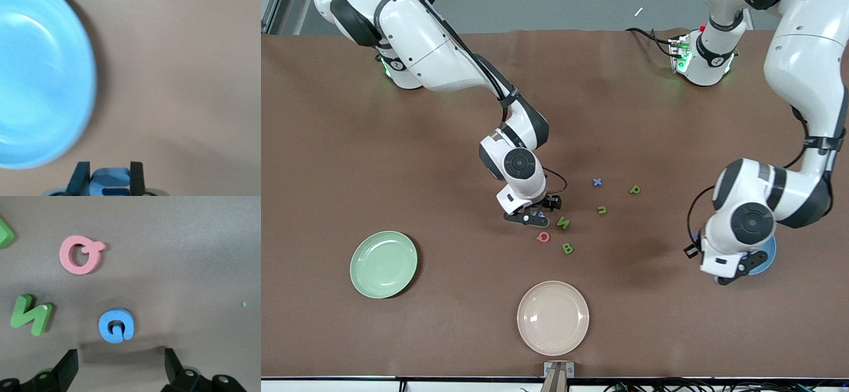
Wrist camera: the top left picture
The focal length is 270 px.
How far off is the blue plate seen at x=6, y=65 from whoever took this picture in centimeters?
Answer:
27.7 cm.
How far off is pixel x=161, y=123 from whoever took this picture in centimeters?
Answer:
26.9 cm.
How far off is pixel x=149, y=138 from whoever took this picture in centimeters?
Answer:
27.5 cm.
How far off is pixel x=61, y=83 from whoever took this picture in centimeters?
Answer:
27.0 cm.
